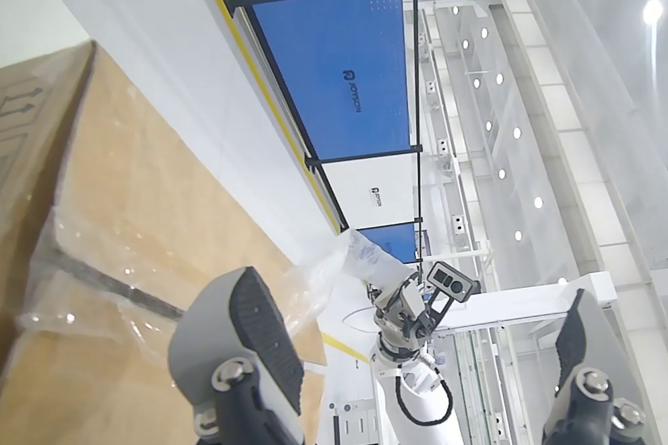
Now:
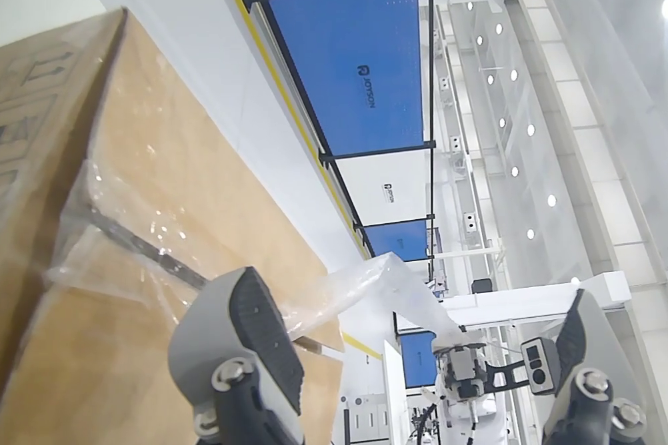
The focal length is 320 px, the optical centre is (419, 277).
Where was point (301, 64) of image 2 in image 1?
[286, 68]
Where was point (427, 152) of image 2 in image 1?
[413, 155]
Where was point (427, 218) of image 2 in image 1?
[414, 221]
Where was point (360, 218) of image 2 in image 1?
[347, 222]
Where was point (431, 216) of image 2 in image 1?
[418, 219]
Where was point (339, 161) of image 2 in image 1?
[325, 165]
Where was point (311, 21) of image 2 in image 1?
[295, 26]
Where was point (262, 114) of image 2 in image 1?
[246, 119]
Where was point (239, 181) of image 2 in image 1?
[215, 203]
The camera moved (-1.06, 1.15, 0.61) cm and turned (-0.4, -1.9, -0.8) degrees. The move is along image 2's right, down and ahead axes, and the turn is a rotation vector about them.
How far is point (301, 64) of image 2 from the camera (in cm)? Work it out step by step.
In image 1: (286, 68)
Lens distortion: too large to triangulate
Estimated depth ≈ 232.2 cm
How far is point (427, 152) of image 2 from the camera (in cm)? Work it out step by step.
In image 1: (413, 155)
Lens distortion: small
Corrected for the turn = (413, 155) rotated by (0.4, 1.9, 0.8) degrees = (425, 152)
Shift in x = 425 - 427 = -2 px, too small to triangulate
Estimated depth ≈ 337.8 cm
